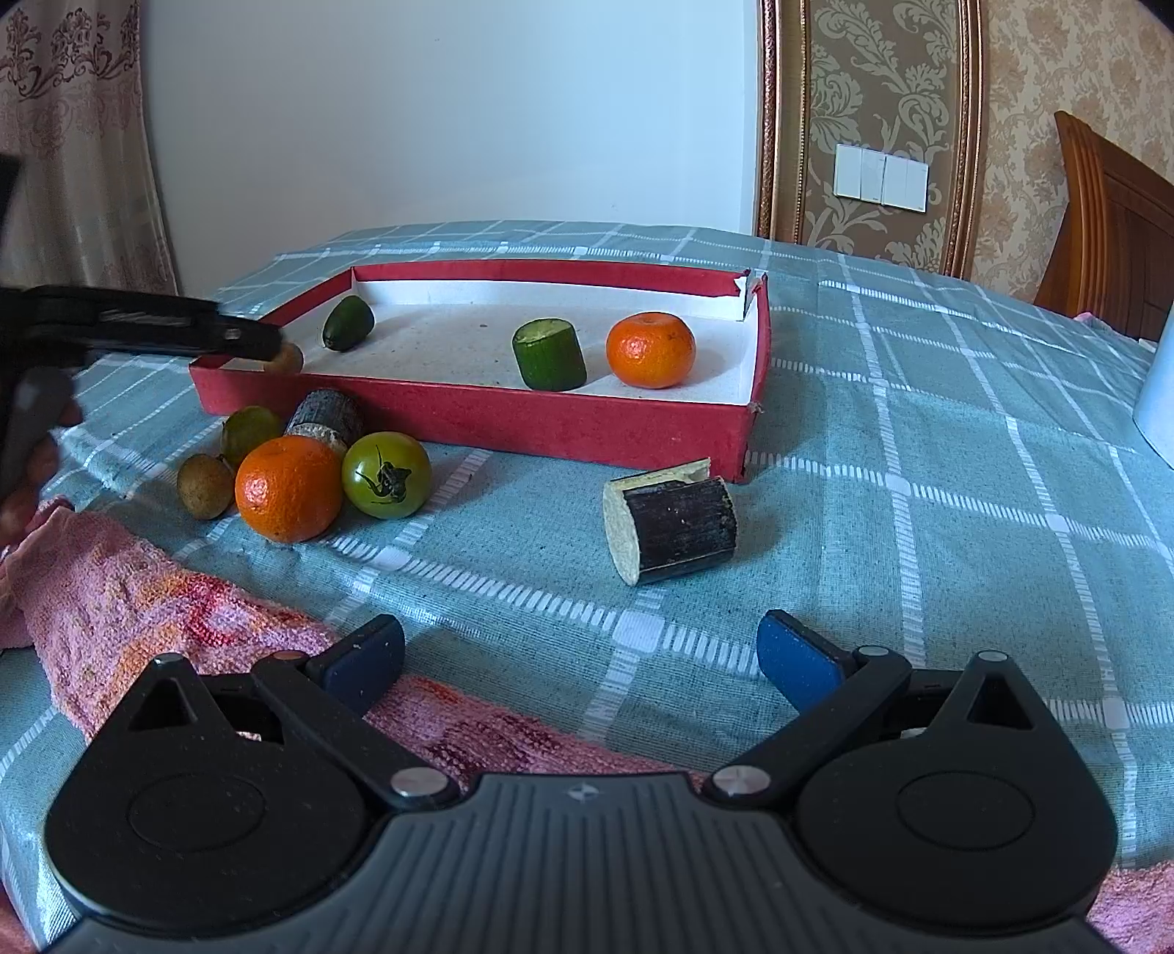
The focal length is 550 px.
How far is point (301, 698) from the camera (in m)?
0.071
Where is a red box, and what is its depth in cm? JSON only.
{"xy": [450, 362], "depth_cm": 30.4}
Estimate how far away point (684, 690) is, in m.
0.140
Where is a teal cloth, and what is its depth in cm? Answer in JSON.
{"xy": [955, 488], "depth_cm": 20.4}
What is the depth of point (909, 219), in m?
0.707
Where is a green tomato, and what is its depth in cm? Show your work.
Position in the image: (385, 468)
Edge pixels: (386, 431), (386, 518)
Apparent span = 518 - 431 = 87 px
True span ≈ 3.1 cm
Depth = focal length · true span / apparent span = 550 · 3.1 / 87 = 19.6 cm
